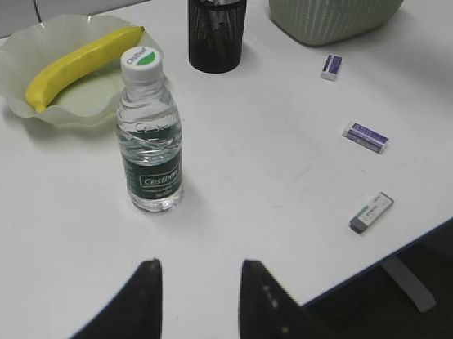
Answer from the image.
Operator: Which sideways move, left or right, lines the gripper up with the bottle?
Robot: left
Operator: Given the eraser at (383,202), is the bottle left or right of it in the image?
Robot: left
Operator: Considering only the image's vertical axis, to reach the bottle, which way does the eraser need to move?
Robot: up
